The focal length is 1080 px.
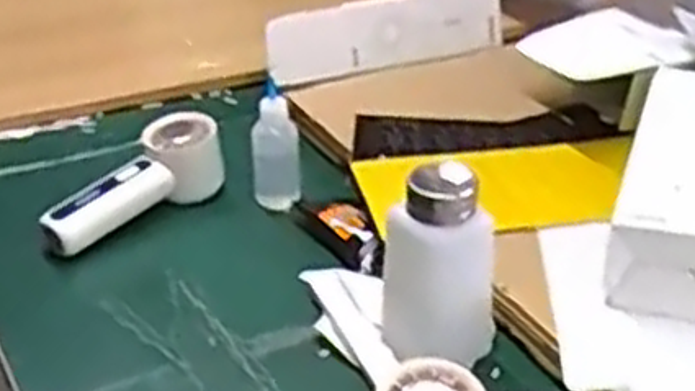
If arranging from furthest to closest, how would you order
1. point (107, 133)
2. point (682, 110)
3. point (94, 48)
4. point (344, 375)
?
1. point (94, 48)
2. point (107, 133)
3. point (682, 110)
4. point (344, 375)

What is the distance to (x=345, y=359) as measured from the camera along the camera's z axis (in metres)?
0.68

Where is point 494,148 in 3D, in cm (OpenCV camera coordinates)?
(11.3, -3.6, 84.1)

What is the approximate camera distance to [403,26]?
103.0 centimetres

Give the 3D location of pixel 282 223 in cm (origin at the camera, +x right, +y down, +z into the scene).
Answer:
(-5.1, 2.2, 84.2)

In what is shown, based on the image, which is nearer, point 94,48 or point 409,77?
point 409,77

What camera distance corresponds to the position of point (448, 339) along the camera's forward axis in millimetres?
607

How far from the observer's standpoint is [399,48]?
103.4 cm

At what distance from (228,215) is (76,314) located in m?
0.16

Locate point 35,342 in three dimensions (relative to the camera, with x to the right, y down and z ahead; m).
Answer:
(-0.207, 0.098, 0.708)

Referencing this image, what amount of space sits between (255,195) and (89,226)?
5.28 inches

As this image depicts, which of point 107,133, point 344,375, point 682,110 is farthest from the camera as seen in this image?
point 107,133

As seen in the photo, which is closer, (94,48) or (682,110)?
(682,110)

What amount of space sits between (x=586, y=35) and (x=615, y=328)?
35.9 centimetres

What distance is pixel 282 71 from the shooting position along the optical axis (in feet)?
3.17

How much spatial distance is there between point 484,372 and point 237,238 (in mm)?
253

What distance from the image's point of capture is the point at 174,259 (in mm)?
810

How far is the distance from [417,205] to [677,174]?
172mm

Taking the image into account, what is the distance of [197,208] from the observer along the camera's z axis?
33.01 inches

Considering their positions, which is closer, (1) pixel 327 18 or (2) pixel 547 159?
(2) pixel 547 159

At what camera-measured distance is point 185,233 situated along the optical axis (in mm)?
825

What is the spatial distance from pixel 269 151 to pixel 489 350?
0.25m

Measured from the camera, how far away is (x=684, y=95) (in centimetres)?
79.2
